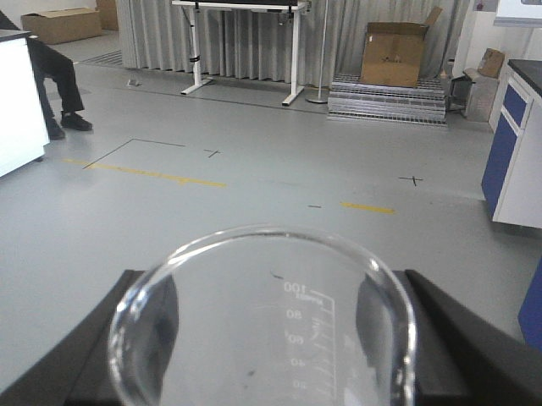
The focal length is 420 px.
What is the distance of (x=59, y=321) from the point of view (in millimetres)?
1486

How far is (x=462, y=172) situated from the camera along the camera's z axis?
2645mm

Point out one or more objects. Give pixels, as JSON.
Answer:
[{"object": "beaker", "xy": [305, 337]}]

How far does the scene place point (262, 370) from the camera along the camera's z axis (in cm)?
11.6

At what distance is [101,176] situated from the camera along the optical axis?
8.180 feet

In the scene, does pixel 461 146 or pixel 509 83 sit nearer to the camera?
pixel 509 83

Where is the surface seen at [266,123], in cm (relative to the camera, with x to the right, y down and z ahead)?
(-2.9, -54.0, 339.7)

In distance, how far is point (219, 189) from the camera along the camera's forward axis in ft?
7.81

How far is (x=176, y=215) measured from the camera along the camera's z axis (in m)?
2.12

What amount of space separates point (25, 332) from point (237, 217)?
100.8 centimetres

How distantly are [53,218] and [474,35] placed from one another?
143.29 inches

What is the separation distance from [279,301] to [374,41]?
147.76 inches

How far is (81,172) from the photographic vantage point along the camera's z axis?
8.315 ft

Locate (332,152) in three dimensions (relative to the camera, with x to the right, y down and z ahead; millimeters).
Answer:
(432, -253, 2884)

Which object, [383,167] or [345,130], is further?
[345,130]

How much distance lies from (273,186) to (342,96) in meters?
1.59

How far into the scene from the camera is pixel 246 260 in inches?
4.60

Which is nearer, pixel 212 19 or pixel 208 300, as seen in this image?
pixel 208 300
